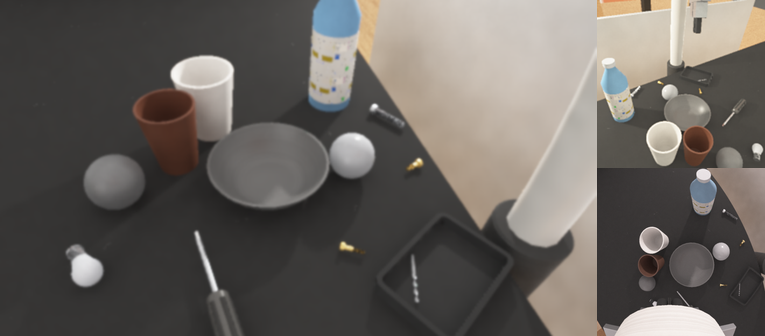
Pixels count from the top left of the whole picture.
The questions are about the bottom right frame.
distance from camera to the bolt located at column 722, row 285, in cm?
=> The distance from the camera to the bolt located at column 722, row 285 is 40.4 cm.
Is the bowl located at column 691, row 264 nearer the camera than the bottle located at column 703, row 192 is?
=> No
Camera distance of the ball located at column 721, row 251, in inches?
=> The range from the camera to the ball located at column 721, row 251 is 13.7 in.
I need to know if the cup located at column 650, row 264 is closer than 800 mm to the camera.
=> Yes
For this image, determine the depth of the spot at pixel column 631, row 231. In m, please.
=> The z-distance from the camera to the spot at pixel column 631, row 231 is 0.459 m.
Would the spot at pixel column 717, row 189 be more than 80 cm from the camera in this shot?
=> No
